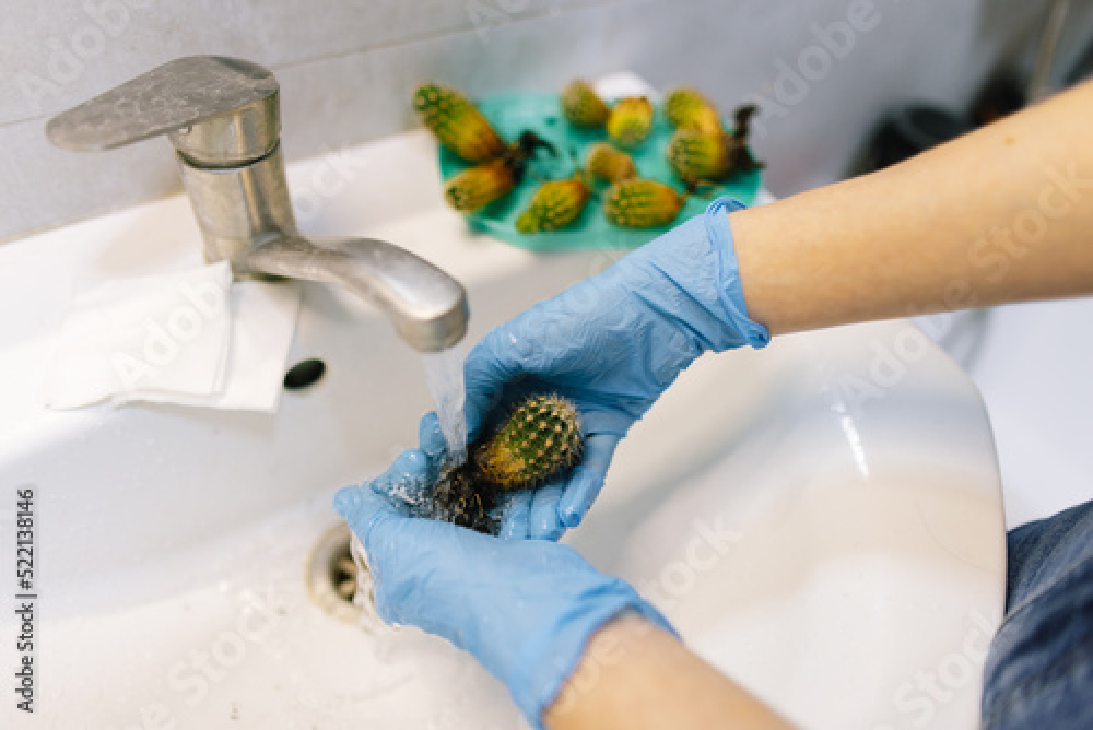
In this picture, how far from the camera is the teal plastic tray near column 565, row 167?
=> 664 millimeters.
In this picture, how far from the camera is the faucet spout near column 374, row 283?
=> 437 millimeters.
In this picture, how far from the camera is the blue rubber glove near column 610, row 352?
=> 557 millimeters.
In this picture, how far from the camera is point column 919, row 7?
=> 908 millimeters.
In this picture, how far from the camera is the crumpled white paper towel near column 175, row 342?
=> 539 millimeters.
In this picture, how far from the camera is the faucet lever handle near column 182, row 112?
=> 451 millimeters.
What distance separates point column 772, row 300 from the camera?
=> 527 millimeters.
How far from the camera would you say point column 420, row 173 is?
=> 652 millimeters.
